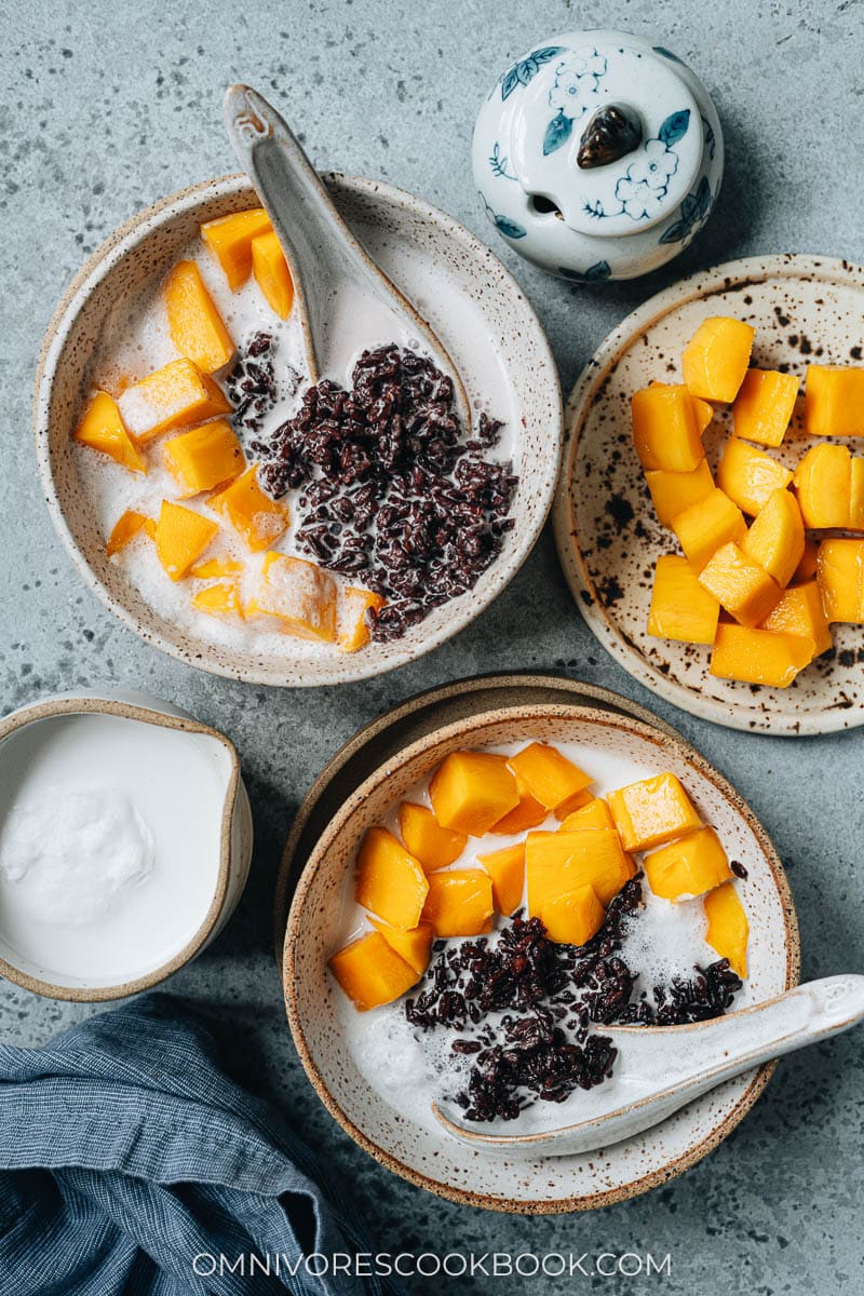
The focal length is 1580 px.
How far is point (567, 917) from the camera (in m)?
0.502
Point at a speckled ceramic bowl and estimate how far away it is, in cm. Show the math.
Pixel: (415, 272)
Edge pixels: (38, 440), (551, 362)
Size in pixels = √((551 - 38)² + (440 - 362)²) = 519 px
True size ≈ 16.0 cm
Depth = focal length × true size / size in pixels = 1580 × 16.0 / 519 = 48.7 cm
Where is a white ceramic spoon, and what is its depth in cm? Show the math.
Pixel: (325, 254)
Edge pixels: (227, 91), (468, 433)
Size in pixels = √((468 - 227)² + (433 - 91)²) = 418 px
True size ≈ 12.8 cm
Depth = focal length × true size / size in pixels = 1580 × 12.8 / 418 = 48.4 cm
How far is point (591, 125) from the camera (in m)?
0.460
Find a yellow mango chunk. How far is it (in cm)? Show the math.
Pixel: (196, 319)
Edge pixels: (175, 266), (215, 369)
Size in pixels = √((215 - 175)² + (369 - 266)²) = 110 px
True size ≈ 3.5 cm
Depth = focal length × true size / size in pixels = 1580 × 3.5 / 110 = 50.3 cm
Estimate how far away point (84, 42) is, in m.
0.540
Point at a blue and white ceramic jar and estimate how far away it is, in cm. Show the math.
Pixel: (597, 156)
Edge pixels: (540, 46), (657, 267)
Size in pixels = √((657 - 540)² + (267 - 46)²) = 250 px
True size ≈ 7.4 cm
Depth = focal length × true size / size in pixels = 1580 × 7.4 / 250 = 46.8 cm
